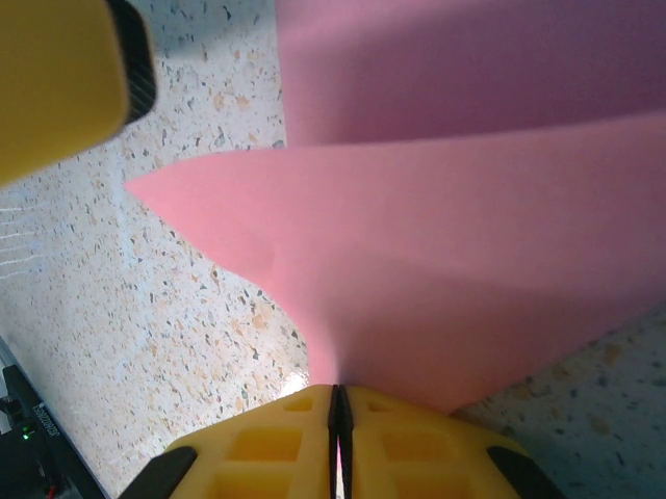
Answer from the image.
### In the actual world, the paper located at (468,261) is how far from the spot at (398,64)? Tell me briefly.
I'd say 3.4cm.

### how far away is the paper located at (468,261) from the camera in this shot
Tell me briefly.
I'd say 6.5cm.

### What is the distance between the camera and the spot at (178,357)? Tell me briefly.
Its depth is about 14.7cm.

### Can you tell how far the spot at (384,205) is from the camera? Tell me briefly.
The camera is 7.2cm from the spot at (384,205).

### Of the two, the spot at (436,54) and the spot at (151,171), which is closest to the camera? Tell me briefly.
It's the spot at (436,54).

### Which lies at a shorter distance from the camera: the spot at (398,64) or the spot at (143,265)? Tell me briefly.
That would be the spot at (398,64).

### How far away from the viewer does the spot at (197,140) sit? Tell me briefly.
It's 10.8cm away.

